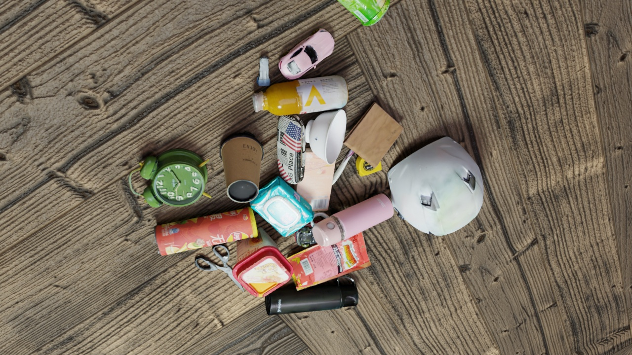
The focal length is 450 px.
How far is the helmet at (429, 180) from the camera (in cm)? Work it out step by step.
Edge pixels: (398, 214), (477, 164)
True span parallel to the image plane ≈ 22.3 cm
Apparent span = √((477 − 398)² + (214 − 164)²) = 93 px
Distance from the camera = focal length × true span ÷ apparent span = 450 × 22.3 ÷ 93 = 107.9 cm
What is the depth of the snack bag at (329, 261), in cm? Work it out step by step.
Edge pixels: (292, 276), (366, 251)
True span parallel to the image plane ≈ 20.1 cm
Apparent span = √((366 − 292)² + (276 − 251)²) = 78 px
Distance from the camera = focal length × true span ÷ apparent span = 450 × 20.1 ÷ 78 = 116.0 cm
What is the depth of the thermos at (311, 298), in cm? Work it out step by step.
Edge pixels: (265, 303), (357, 289)
True span parallel to the image plane ≈ 24.8 cm
Apparent span = √((357 − 265)² + (303 − 289)²) = 93 px
Distance from the camera = focal length × true span ÷ apparent span = 450 × 24.8 ÷ 93 = 120.0 cm
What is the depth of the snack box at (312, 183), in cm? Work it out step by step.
Edge pixels: (307, 148), (325, 211)
True span parallel to the image plane ≈ 15.0 cm
Apparent span = √((325 − 307)² + (211 − 148)²) = 66 px
Distance from the camera = focal length × true span ÷ apparent span = 450 × 15.0 ÷ 66 = 102.3 cm
